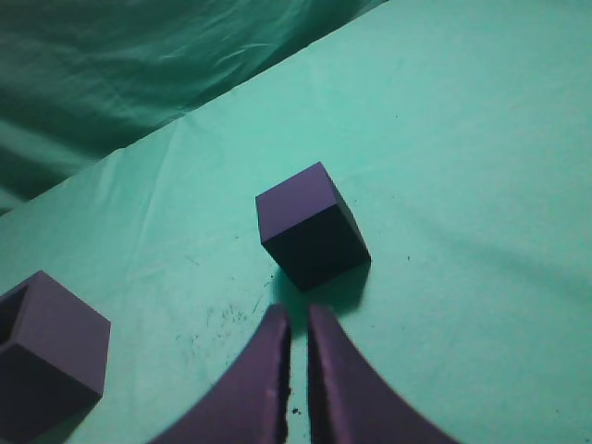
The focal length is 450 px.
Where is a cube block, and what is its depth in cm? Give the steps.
Position in the image: (54, 338)
Opposite edges: (55, 280), (55, 425)
Size in pixels = 425 - 280 = 145 px
Real size ≈ 10.5 cm
Distance from the camera = focal length × real size / size in pixels = 450 × 10.5 / 145 = 32.6 cm
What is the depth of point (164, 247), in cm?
45.1
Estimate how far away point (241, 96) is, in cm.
64.2
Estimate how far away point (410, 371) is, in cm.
23.1
